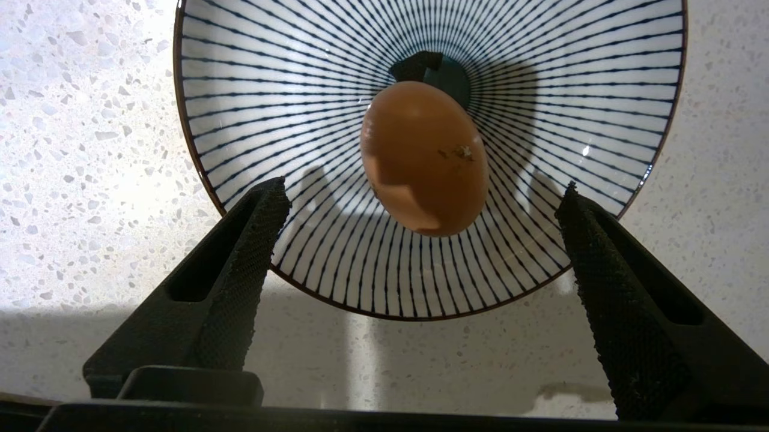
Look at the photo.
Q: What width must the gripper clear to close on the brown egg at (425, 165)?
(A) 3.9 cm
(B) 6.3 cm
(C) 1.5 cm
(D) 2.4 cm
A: A
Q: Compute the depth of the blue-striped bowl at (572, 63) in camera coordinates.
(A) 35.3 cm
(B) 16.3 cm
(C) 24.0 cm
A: B
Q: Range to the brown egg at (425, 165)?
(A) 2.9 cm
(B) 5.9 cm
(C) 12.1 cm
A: C
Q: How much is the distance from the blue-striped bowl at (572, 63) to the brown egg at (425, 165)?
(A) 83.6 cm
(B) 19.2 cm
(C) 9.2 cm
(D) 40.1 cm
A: C
